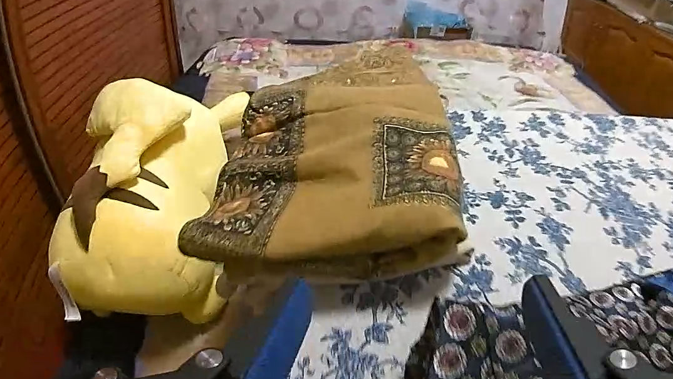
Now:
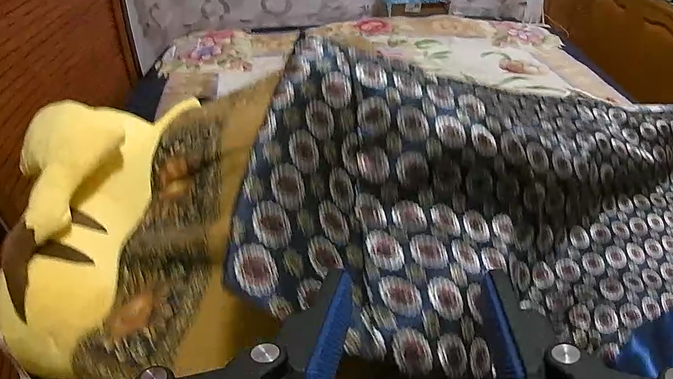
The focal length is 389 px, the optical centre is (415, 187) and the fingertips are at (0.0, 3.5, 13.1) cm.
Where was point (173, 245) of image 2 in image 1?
[269, 165]
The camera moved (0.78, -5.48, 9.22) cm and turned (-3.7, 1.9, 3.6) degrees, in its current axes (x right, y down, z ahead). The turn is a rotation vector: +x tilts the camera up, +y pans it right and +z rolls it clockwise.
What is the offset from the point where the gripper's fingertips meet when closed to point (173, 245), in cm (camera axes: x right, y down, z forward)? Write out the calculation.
Match in image 1: (269, 165)
Lens distortion: too large to triangulate
Estimated depth ≈ 16.9 cm
Right of the camera ≈ -12.3 cm
Down from the camera ≈ 2.9 cm
From the fingertips = (right, down, depth) - fingertips = (-12.3, 2.9, 16.9) - (0.0, 3.5, 13.1) = (-12.3, -0.6, 3.8) cm
Would the fingertips close on that exact spot? no
